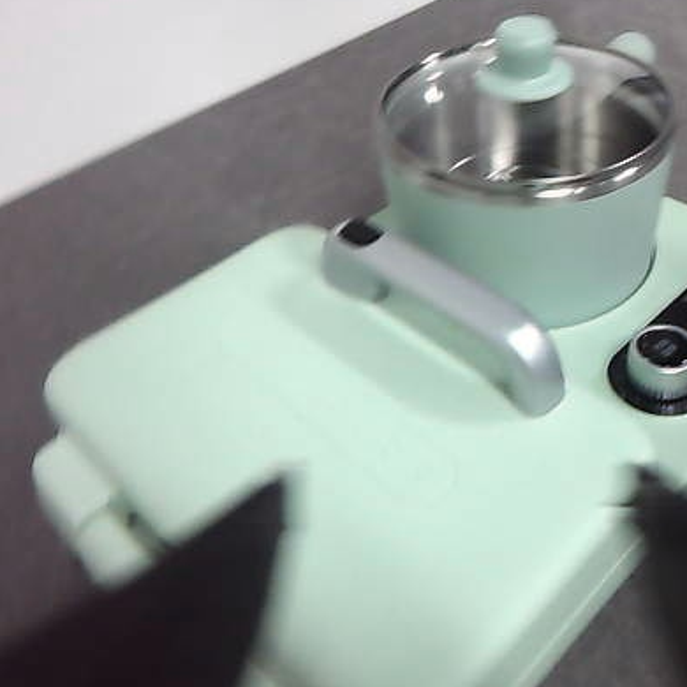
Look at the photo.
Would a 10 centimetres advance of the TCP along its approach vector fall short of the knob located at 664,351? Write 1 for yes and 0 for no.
1
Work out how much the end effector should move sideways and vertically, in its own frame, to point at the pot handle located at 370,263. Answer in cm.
4.3 centimetres left, then 4.4 centimetres down
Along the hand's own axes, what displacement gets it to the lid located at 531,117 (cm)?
3.6 centimetres right, then 1.4 centimetres up, then 32.0 centimetres forward
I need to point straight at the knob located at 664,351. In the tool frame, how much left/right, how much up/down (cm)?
9.7 centimetres right, then 8.7 centimetres down
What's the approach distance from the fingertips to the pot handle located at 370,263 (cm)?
about 25.1 centimetres
